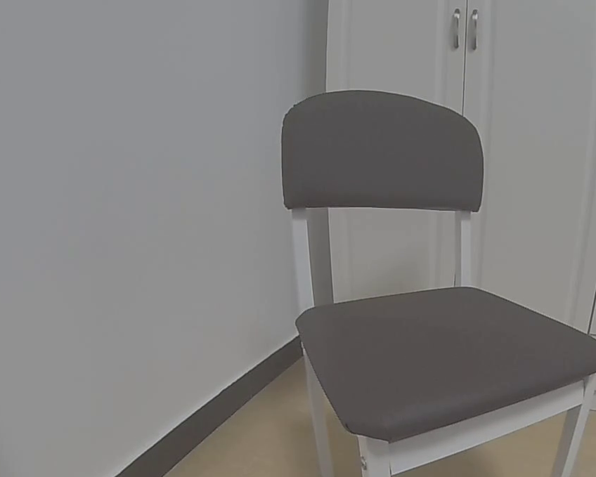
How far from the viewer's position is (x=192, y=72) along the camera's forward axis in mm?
980

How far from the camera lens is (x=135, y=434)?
2.642 feet

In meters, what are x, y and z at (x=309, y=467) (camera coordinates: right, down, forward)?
(-0.004, 0.541, 0.784)

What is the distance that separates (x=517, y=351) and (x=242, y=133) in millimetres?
986

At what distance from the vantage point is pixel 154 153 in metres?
0.91

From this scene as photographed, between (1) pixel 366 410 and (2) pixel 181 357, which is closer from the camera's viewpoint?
(1) pixel 366 410

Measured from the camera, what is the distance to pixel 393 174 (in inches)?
25.44

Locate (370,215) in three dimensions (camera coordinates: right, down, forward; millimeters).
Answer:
(202, -70, 1068)

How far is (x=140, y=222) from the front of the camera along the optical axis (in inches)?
34.57

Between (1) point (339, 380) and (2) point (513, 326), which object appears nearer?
(1) point (339, 380)

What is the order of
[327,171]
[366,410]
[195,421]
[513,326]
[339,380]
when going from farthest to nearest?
[195,421] → [327,171] → [513,326] → [339,380] → [366,410]

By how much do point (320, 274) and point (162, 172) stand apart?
2.213 feet

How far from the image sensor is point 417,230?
39.27 inches

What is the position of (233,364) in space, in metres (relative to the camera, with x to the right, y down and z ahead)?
(-0.208, 0.367, 1.100)

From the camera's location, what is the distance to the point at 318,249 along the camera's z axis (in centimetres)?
136.4

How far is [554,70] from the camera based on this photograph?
75.0 cm

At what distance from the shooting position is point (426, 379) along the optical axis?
346mm

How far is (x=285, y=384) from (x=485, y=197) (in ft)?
2.87

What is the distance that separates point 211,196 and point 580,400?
985 mm

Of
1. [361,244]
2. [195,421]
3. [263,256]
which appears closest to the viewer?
[195,421]

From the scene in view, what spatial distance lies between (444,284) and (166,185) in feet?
2.52

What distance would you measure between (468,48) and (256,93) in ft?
2.05

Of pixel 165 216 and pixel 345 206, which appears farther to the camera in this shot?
pixel 165 216
